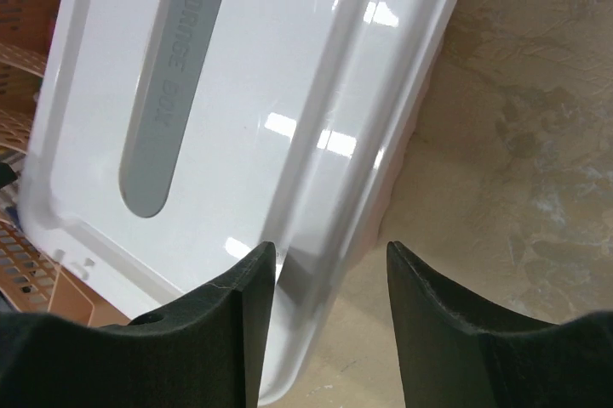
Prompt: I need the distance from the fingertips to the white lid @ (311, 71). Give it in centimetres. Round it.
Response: 7

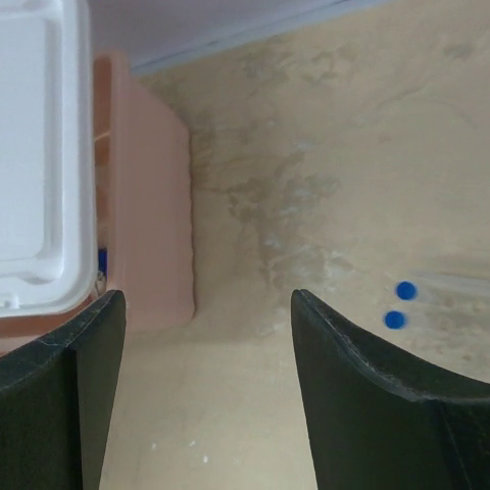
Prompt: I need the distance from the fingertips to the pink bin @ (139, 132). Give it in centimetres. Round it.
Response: 32

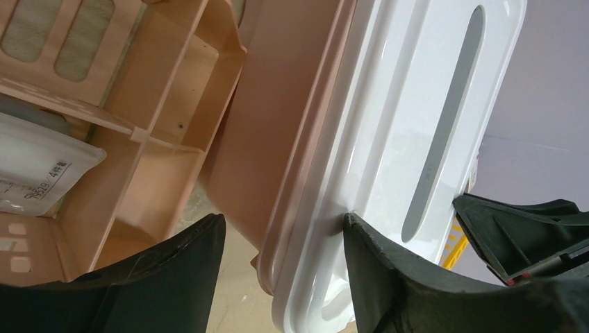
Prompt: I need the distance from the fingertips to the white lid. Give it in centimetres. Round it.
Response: 4

